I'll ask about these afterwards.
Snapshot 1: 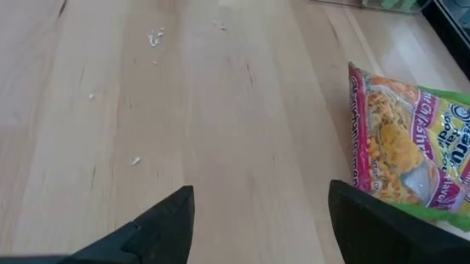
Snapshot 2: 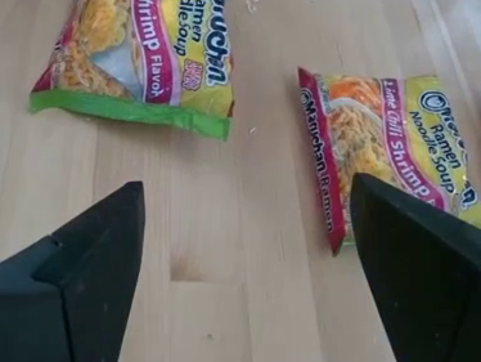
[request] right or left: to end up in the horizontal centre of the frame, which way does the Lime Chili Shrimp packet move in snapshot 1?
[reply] Left
